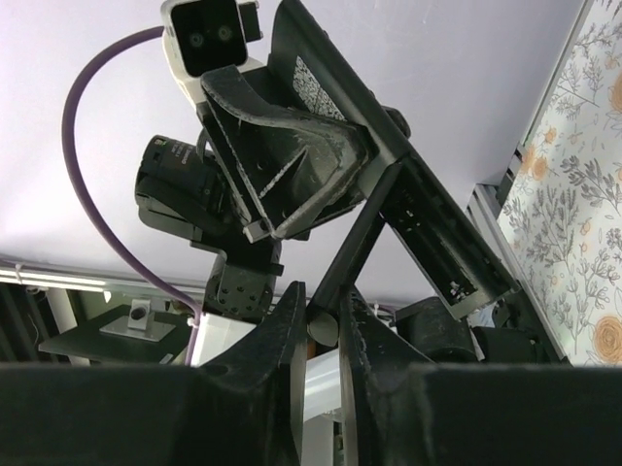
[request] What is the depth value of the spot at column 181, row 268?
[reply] 81.0 cm.
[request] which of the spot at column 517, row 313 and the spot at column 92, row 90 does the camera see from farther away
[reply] The spot at column 92, row 90.
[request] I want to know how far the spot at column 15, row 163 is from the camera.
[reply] 69.7 cm.
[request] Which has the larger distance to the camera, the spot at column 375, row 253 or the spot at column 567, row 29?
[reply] The spot at column 375, row 253.
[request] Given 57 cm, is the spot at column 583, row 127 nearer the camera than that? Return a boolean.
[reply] True
